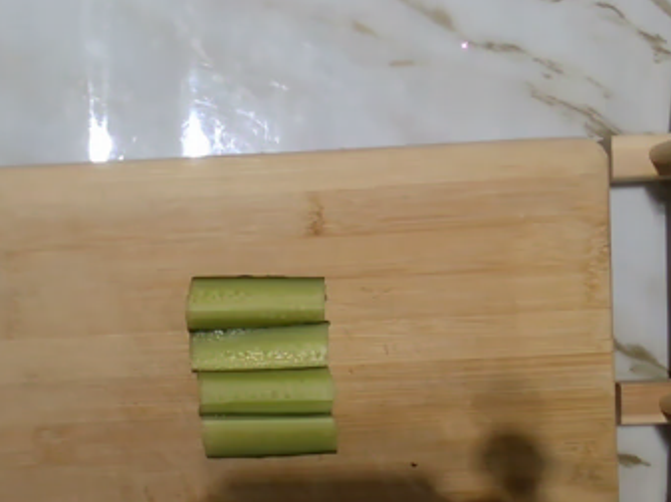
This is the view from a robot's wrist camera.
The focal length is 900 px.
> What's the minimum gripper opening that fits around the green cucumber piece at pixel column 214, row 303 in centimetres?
2cm
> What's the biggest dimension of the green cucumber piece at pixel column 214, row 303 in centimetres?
6cm
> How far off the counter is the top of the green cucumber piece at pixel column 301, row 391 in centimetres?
3cm
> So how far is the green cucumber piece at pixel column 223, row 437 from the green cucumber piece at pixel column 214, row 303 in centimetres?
6cm
